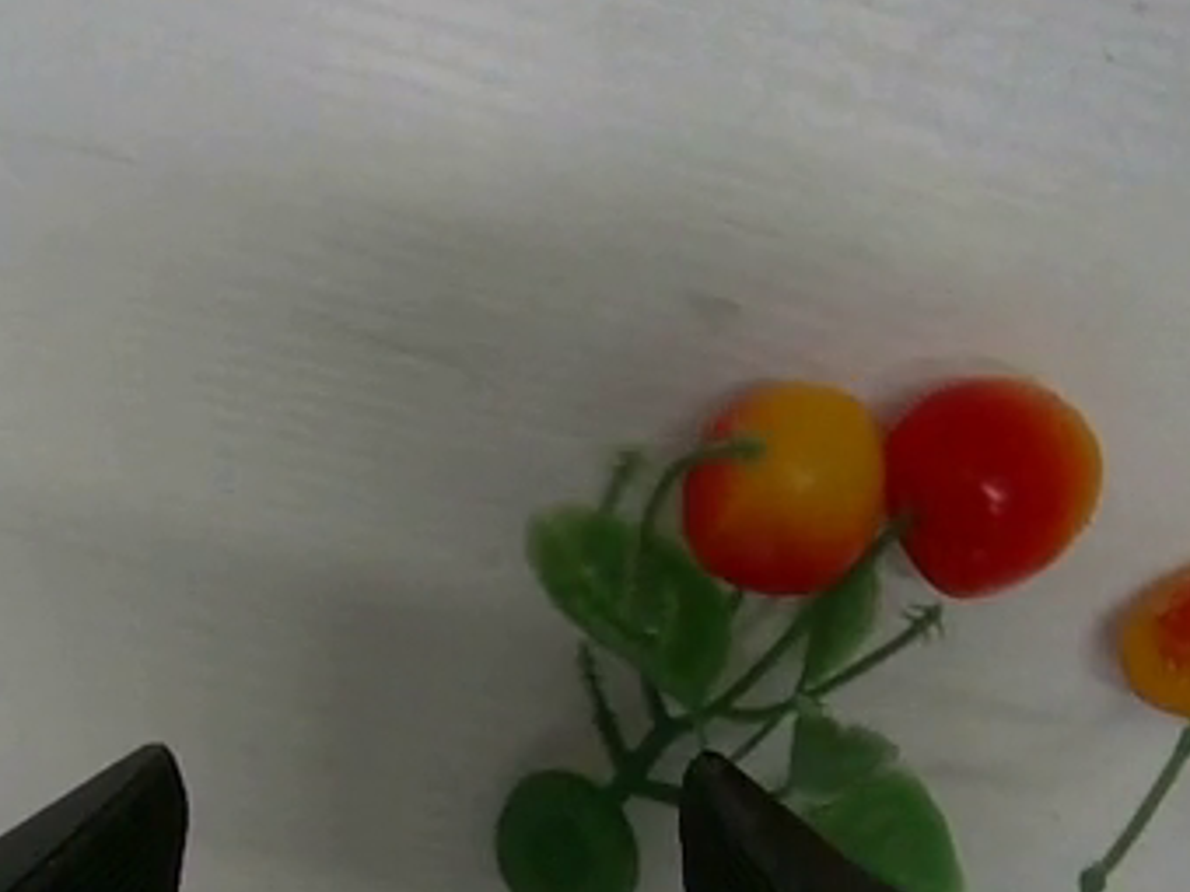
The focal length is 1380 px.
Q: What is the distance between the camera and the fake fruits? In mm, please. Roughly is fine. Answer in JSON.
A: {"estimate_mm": 160}
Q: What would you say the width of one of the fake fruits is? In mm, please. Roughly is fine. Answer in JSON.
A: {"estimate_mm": 24}
